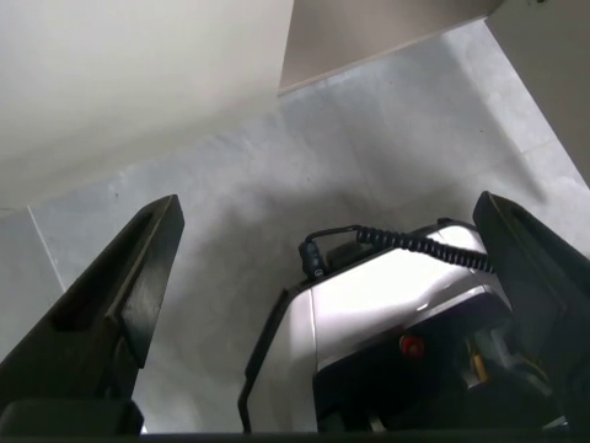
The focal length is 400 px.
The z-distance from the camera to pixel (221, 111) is 21 inches.
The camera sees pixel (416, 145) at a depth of 30 inches.
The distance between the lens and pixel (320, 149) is 29 inches.
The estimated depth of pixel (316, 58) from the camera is 23 inches.
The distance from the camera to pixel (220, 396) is 28 inches.
